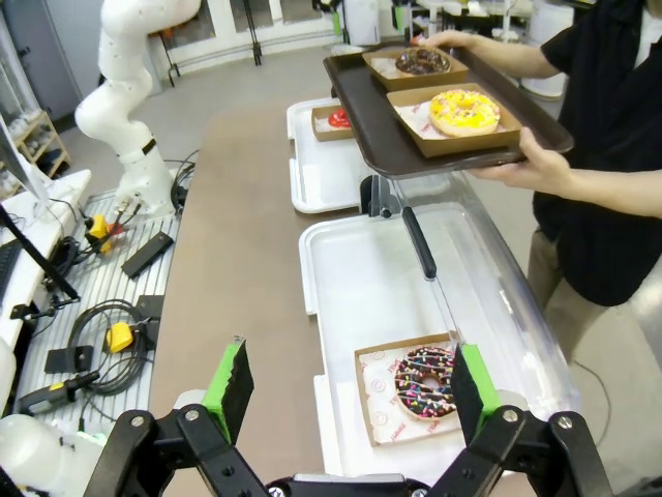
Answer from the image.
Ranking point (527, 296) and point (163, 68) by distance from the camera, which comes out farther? point (163, 68)
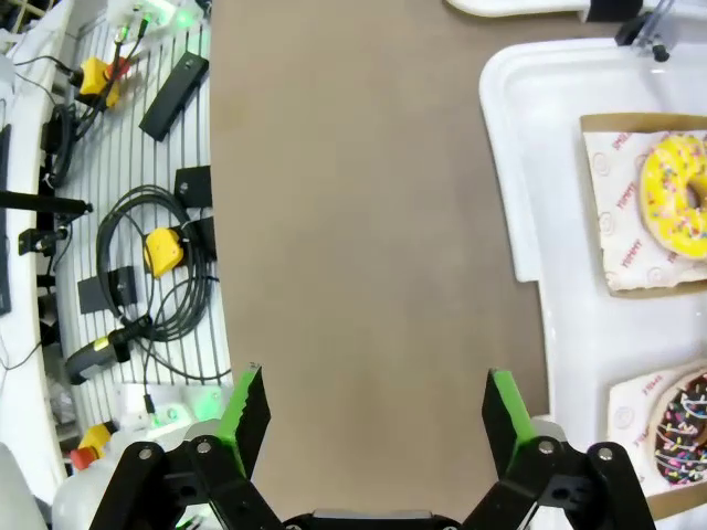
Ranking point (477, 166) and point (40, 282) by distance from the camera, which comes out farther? point (40, 282)
